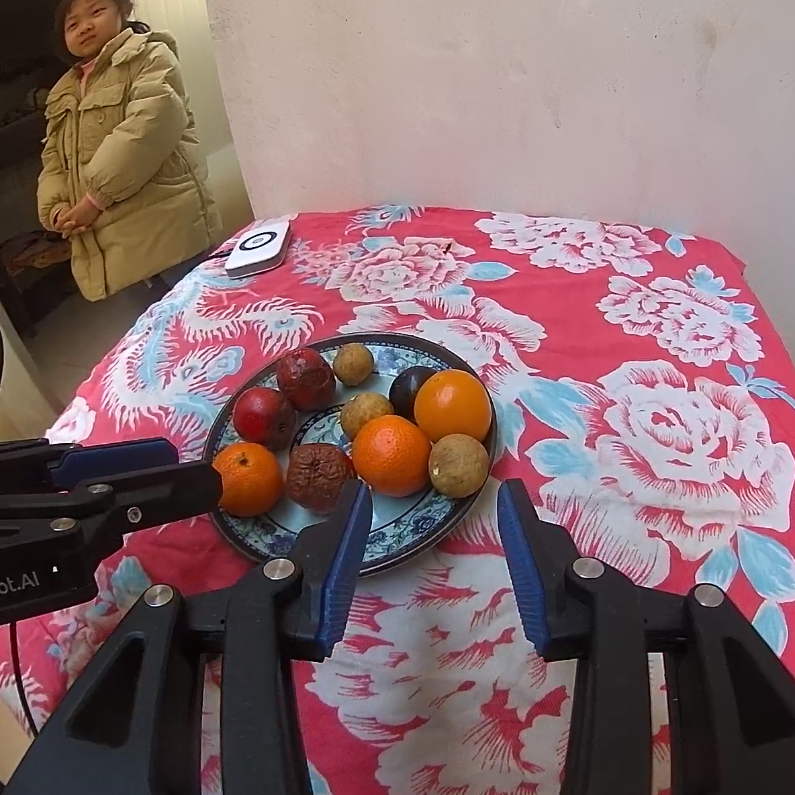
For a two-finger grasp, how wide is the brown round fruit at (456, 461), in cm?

2.3 centimeters

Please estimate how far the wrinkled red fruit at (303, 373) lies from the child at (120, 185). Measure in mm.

691 millimeters

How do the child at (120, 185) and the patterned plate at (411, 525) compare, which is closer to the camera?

the patterned plate

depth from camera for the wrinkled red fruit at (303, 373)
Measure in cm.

20.1 centimeters

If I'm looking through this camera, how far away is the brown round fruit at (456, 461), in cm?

15.0 centimeters

